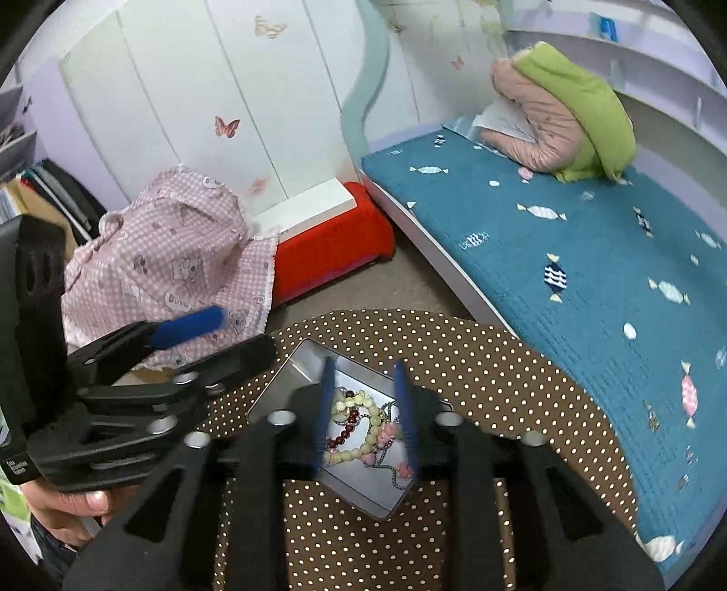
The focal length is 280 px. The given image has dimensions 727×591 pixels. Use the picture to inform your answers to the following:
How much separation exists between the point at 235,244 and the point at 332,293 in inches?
20.75

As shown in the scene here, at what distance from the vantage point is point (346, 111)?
3.691 feet

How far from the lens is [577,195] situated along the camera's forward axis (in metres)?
0.749

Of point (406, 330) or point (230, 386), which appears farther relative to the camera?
point (406, 330)

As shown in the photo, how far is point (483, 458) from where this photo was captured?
0.200 ft

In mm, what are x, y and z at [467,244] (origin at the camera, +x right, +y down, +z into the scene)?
(295, -148, 750)

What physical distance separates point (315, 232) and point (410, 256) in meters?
0.502

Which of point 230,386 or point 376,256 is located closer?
point 230,386

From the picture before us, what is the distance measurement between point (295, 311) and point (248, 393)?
3.549ft

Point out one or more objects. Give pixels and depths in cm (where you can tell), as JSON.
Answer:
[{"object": "green bracelet", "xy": [359, 448]}, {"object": "tin", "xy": [277, 391], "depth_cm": 21.9}]

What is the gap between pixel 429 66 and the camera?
104.7cm

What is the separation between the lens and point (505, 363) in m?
0.241

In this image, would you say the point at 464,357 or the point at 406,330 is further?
the point at 406,330

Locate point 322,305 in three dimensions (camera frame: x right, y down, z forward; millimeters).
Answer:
(-193, 44, 1337)

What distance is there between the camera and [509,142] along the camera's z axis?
36.93 inches

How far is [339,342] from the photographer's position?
0.315 meters

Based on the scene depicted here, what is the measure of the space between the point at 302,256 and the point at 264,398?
1.026 meters

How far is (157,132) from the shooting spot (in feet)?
2.804
